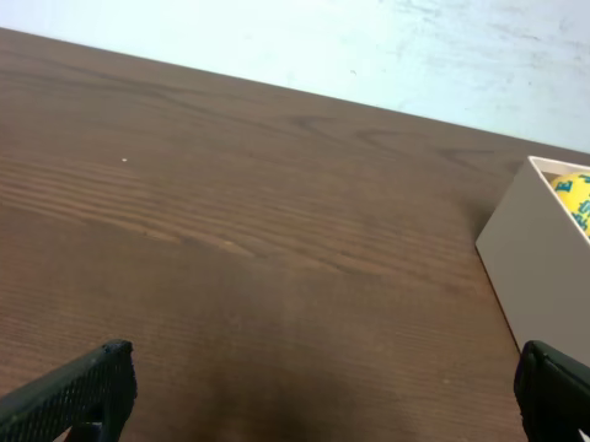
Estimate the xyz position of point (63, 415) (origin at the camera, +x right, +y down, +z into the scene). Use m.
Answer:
(-0.041, 0.035, 0.073)

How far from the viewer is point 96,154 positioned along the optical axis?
39.9 cm

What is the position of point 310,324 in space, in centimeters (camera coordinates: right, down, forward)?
(1.1, 7.4, 28.3)

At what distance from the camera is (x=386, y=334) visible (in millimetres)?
286

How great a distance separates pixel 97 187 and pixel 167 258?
4.27 inches

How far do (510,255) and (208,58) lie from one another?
1.575 feet

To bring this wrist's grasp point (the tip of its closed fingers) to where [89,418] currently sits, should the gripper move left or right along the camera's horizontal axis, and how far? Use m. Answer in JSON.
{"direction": "left", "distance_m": 0.047}

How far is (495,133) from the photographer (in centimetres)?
58.9

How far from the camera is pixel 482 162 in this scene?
510 mm

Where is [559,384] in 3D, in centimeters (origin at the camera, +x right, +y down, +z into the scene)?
(5.2, 3.2, 7.5)

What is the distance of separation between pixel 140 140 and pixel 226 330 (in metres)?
0.251

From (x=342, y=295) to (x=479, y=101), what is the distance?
0.417 m

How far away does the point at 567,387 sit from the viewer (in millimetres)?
72

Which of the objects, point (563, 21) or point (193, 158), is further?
point (563, 21)

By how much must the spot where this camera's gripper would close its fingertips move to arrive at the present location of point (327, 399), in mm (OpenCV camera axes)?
(15, 76, 149)

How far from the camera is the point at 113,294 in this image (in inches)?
11.07

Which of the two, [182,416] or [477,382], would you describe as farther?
[477,382]

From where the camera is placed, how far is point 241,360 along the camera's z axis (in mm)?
256

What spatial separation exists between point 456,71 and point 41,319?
0.549 metres

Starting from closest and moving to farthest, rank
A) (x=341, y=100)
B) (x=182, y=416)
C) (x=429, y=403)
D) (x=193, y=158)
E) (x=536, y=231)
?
(x=182, y=416) → (x=429, y=403) → (x=536, y=231) → (x=193, y=158) → (x=341, y=100)

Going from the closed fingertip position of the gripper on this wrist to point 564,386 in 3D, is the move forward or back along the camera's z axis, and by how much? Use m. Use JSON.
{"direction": "back", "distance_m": 0.022}

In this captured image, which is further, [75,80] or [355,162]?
[75,80]

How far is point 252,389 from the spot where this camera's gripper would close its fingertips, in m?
0.165

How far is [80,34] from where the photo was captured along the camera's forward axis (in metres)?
0.587

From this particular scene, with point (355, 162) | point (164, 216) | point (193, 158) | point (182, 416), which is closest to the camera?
point (182, 416)

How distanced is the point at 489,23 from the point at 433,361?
448mm

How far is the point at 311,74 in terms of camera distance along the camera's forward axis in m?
0.576
